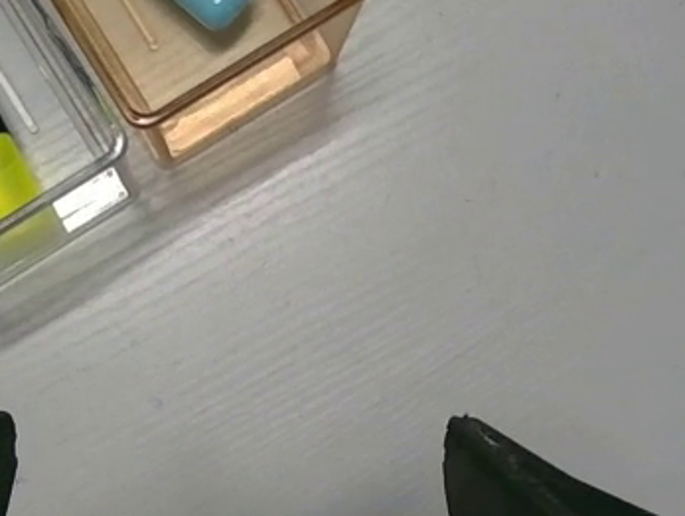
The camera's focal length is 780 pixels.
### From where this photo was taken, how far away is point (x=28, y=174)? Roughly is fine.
Approximately 25 centimeters.

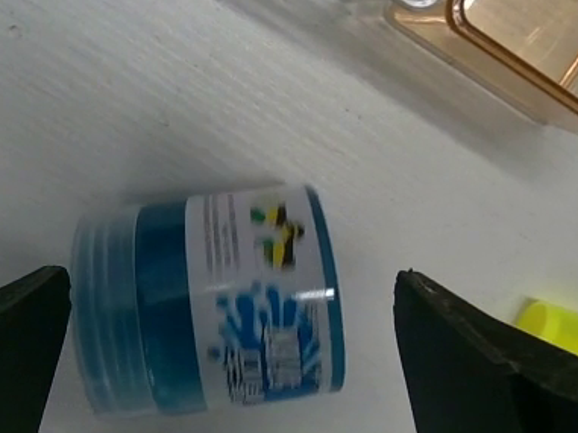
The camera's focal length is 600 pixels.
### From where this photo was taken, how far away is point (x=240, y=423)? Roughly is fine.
Approximately 24 centimeters.

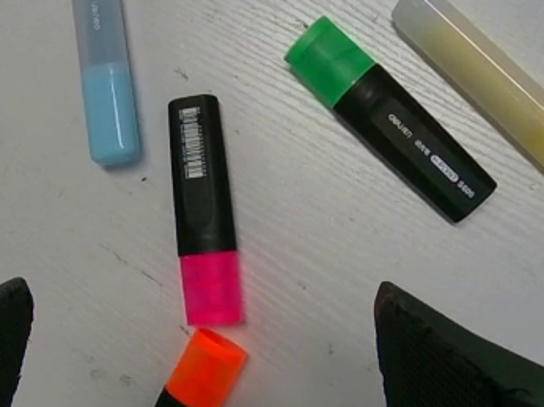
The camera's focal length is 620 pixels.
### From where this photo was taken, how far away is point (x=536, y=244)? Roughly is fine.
Approximately 27 centimeters.

